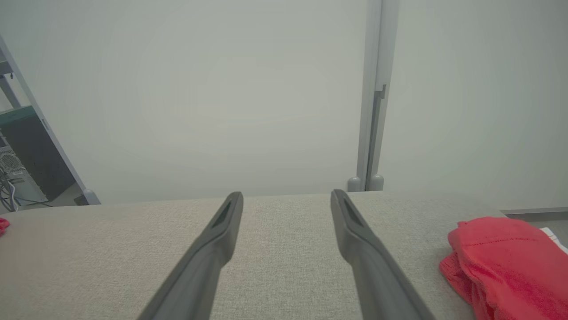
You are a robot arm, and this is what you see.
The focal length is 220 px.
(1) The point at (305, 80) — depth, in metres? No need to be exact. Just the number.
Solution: 0.55
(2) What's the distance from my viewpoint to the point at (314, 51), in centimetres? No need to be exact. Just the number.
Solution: 52
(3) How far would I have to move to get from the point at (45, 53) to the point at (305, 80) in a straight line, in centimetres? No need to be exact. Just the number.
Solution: 71
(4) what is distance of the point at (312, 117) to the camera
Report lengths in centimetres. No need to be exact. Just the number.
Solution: 59
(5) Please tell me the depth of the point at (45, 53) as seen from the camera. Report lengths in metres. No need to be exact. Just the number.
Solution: 0.55
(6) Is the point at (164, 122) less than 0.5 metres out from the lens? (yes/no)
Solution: no
